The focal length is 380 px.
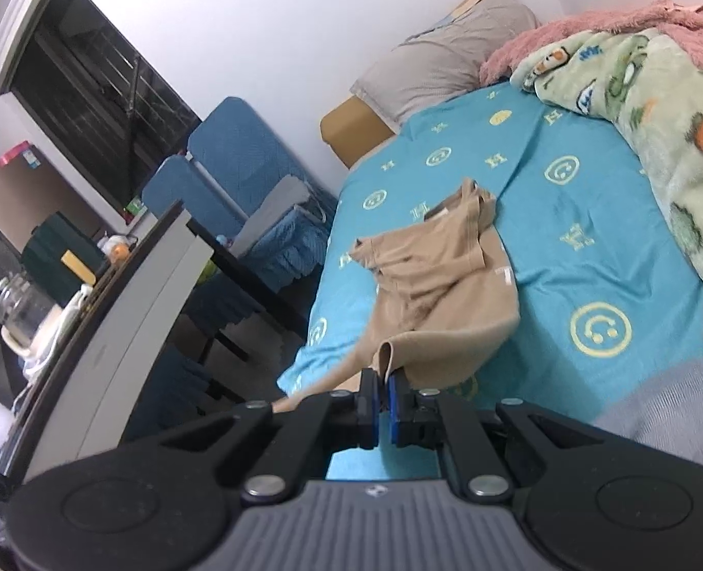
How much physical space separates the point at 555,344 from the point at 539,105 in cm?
67.6

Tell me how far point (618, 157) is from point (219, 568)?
27.51 inches

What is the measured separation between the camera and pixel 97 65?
1428 mm

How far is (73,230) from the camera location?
3.115ft

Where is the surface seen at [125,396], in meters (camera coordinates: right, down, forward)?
(-0.489, 0.235, 0.693)

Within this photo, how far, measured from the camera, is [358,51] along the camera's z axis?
4.159 ft

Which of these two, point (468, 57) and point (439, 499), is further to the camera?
point (468, 57)

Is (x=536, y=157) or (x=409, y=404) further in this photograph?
(x=536, y=157)

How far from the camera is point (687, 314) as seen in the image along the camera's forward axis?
28.5 centimetres

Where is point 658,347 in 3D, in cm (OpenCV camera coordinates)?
(31.2, 6.5, 29.4)

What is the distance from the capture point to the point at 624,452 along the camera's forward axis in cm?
5.5

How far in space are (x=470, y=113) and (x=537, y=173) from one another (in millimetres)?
451

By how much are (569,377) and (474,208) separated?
0.32m

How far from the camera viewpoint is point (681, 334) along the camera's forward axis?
0.28 metres

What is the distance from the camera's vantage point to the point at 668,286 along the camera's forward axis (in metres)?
0.32

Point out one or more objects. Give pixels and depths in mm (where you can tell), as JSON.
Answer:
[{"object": "grey sleeve", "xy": [680, 413]}, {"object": "pink fleece", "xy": [603, 23], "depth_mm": 551}, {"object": "turquoise bed sheet", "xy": [577, 213], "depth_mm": 511}, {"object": "green cartoon blanket", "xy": [680, 172], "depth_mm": 287}, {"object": "dark table", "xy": [130, 295], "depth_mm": 798}, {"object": "grey pillow", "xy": [449, 54], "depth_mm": 1063}]

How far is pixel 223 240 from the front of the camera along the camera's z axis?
1.69m

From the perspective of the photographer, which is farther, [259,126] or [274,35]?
[259,126]
